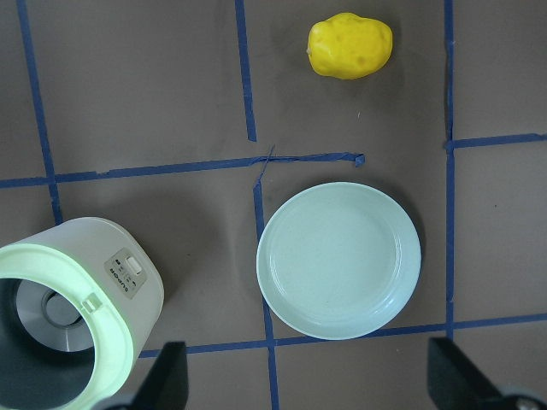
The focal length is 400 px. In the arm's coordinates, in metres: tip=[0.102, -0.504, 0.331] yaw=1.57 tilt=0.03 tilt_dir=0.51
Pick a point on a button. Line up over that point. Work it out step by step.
Button: at (132, 260)
Going straight down, the gripper lands at: (281, 221)
Offset right in the image ≈ -0.161 m
Offset up in the image ≈ -0.031 m
Image right, in the arm's axes = (cos(yaw), sin(yaw)) = (cos(1.57), sin(1.57)) = (0.001, 1.000)
Image up, in the arm's axes = (-sin(yaw), cos(yaw)) = (-1.000, 0.001)
Move = offset right × image right + offset up × image up = -0.161 × (0.001, 1.000) + (-0.031) × (-1.000, 0.001) = (0.031, -0.161) m
Target = tip + move = (0.102, -0.504) + (0.031, -0.161) = (0.133, -0.665) m
Distance to move = √(0.031² + (-0.161)²) = 0.164 m
Lined up to begin with (within 0.02 m)? 0.164 ≥ 0.02, so no
